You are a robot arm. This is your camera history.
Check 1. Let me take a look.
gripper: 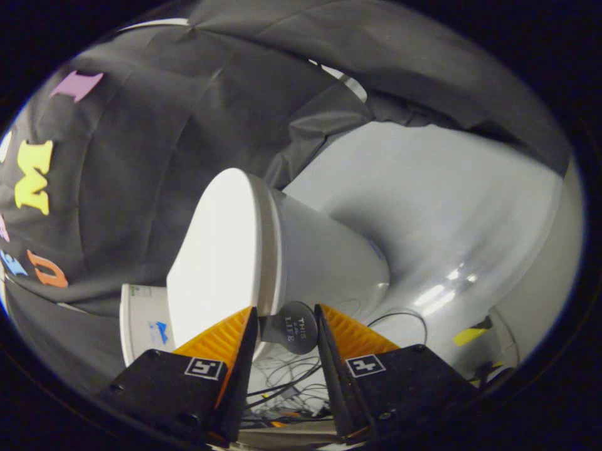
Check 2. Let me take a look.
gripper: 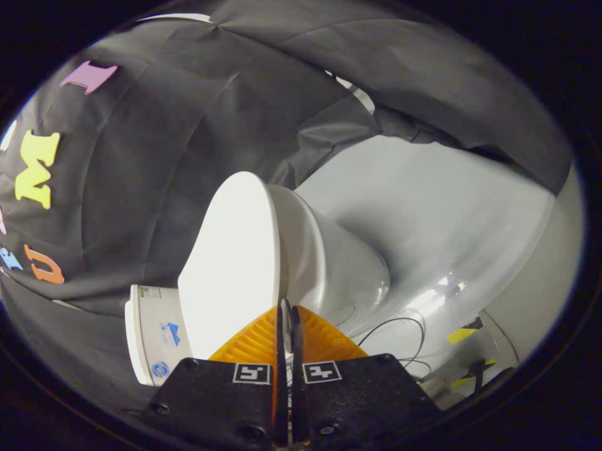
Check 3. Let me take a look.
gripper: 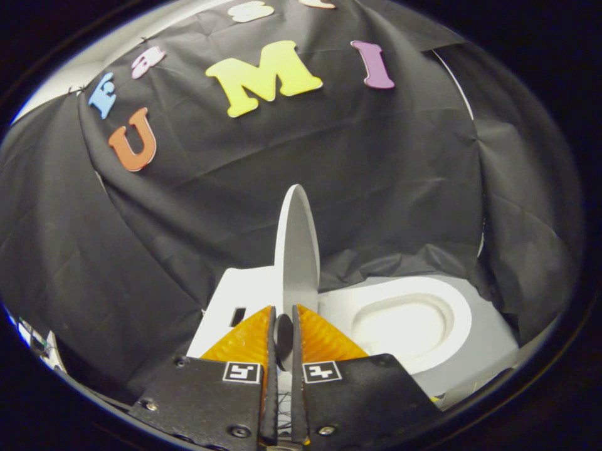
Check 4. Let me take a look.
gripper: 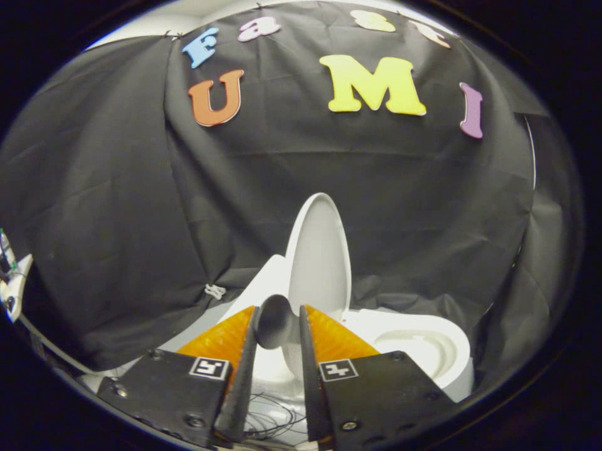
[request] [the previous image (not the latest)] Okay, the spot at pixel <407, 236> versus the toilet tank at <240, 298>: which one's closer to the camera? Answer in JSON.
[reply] {"answer": "toilet tank at <240, 298>"}
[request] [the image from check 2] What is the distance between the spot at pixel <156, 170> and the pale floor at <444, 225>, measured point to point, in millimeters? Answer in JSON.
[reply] {"answer_mm": 1036}
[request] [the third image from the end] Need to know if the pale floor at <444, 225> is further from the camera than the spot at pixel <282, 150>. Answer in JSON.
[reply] {"answer": false}
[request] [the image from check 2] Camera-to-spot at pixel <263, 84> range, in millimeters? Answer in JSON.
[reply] {"answer_mm": 594}
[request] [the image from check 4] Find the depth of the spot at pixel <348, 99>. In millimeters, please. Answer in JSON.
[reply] {"answer_mm": 626}
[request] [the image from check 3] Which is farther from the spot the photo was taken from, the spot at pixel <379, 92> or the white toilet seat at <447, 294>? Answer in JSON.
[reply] {"answer": "spot at pixel <379, 92>"}
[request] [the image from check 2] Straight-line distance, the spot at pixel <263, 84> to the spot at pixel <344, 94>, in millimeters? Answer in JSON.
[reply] {"answer_mm": 339}
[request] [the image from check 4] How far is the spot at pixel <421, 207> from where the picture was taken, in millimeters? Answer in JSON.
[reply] {"answer_mm": 813}
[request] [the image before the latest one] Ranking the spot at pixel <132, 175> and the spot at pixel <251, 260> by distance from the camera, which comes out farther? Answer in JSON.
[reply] {"answer": "spot at pixel <251, 260>"}
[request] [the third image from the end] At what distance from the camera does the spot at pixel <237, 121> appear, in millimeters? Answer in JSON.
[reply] {"answer_mm": 739}
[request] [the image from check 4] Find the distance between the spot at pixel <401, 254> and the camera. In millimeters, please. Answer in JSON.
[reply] {"answer_mm": 962}
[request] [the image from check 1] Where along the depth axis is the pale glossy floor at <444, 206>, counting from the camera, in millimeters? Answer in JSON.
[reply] {"answer_mm": 352}
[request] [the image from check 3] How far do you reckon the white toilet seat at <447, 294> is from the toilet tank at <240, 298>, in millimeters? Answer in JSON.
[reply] {"answer_mm": 589}
